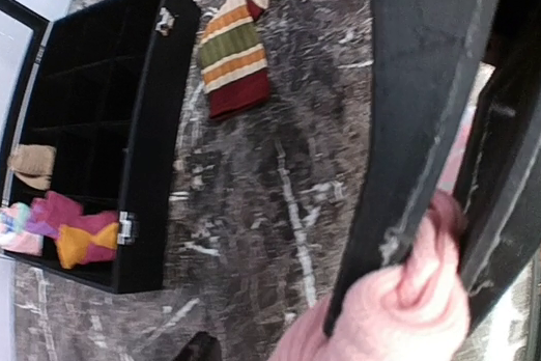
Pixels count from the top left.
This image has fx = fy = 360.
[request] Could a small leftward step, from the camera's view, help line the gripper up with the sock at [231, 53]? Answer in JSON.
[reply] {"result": "yes"}
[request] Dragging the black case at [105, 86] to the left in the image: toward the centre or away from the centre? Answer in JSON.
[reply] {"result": "away from the centre"}
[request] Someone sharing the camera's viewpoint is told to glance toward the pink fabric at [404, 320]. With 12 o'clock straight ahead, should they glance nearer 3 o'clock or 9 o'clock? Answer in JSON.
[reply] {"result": "3 o'clock"}
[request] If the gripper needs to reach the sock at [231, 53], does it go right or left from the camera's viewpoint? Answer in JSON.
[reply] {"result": "left"}
